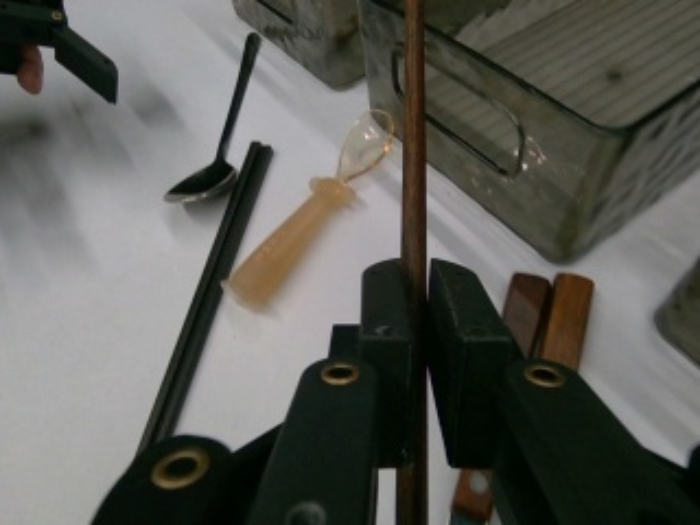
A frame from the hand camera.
Estimate the distance that separates the spot at (690, 169) and the small beige-handled scoop at (294, 248). A rough figure will do. Answer: Around 19 centimetres, point to point.
Report the depth value at the small beige-handled scoop at (294, 248). A rough figure will do. Answer: Its depth is about 22 centimetres.
Which is at less depth: the spot at (117, 165) or the spot at (106, 263)? Answer: The spot at (106, 263) is closer.
